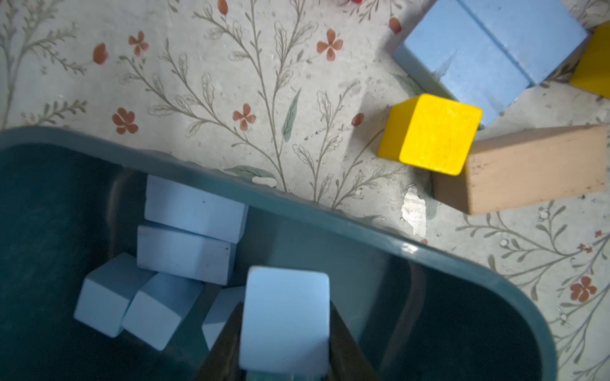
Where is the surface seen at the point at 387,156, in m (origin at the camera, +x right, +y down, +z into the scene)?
(0.050, -0.016, 0.111)

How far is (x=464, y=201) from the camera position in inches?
4.05

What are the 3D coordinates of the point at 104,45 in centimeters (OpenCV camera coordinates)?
(-10.4, -7.6, 12.0)

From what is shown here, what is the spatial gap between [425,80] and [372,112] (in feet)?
0.096

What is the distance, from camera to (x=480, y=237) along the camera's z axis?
12.7cm

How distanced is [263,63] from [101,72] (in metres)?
0.095

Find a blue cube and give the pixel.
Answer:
(286, 317)

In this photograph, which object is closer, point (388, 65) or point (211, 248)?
point (388, 65)

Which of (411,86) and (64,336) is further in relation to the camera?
(64,336)

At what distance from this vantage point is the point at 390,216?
128mm

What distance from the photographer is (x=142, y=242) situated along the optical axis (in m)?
0.134

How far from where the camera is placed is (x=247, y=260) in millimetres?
143

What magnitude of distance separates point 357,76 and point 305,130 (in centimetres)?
3.8

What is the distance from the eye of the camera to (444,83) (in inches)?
4.20

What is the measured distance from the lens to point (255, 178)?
130 millimetres

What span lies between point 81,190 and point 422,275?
0.210 m

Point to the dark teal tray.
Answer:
(329,217)

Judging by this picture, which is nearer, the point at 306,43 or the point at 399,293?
the point at 306,43

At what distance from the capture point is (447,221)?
0.415 ft
